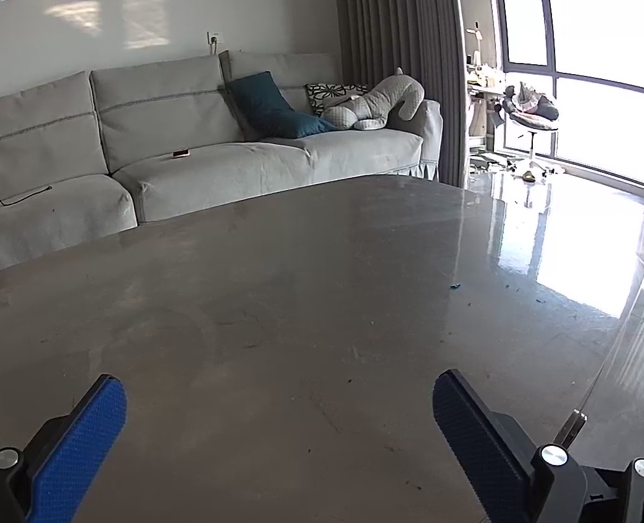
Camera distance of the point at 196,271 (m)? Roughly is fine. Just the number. 0.5
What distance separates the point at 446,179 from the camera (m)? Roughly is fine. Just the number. 2.3
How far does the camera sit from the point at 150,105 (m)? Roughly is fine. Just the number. 1.6
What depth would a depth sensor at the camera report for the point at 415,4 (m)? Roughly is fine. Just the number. 1.9
